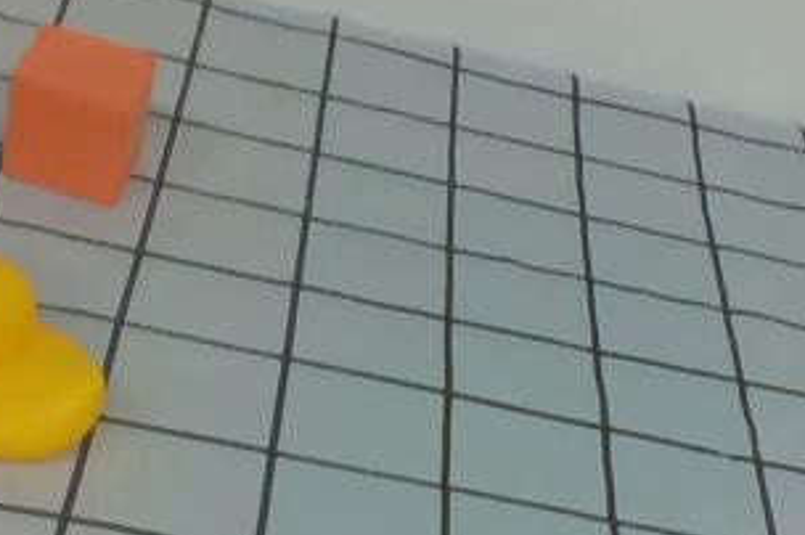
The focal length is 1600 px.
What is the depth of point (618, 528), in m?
0.404
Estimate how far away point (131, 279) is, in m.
0.415
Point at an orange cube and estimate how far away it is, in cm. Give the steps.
Position in the image: (83, 86)
Endpoints: (54, 190), (98, 37)
Apparent span = sqrt((98 - 54)^2 + (190 - 37)^2) = 159 px
True span ≈ 4.2 cm
Depth = focal length * true span / apparent span = 1600 * 4.2 / 159 = 42.3 cm
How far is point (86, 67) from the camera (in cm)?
42.1
